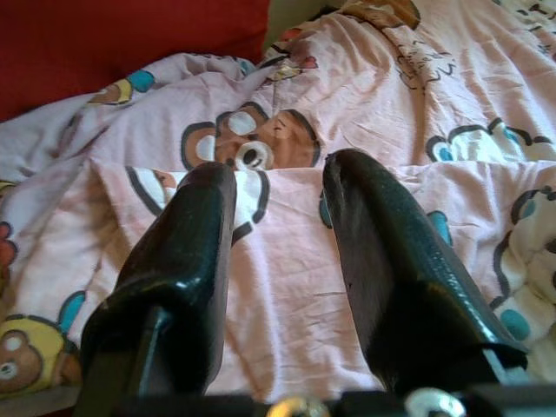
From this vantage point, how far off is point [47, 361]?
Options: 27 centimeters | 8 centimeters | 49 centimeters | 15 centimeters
27 centimeters
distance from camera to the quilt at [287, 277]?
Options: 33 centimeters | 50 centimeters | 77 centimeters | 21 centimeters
33 centimeters
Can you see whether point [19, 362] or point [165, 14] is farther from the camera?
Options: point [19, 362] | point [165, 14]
point [165, 14]
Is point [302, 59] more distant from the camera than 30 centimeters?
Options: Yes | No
Yes
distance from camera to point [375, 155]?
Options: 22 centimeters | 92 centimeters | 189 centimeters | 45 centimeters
45 centimeters
